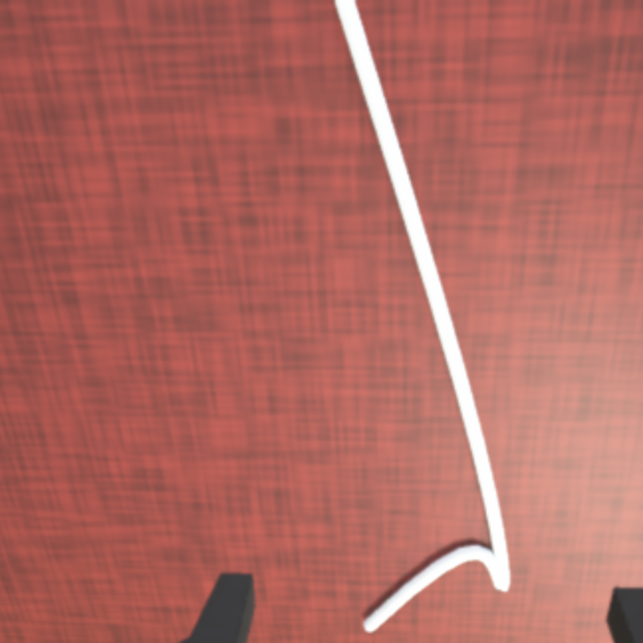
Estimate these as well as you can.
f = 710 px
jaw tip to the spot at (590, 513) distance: 199 millimetres
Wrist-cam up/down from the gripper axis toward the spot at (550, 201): up
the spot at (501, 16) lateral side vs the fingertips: right
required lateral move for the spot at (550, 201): right
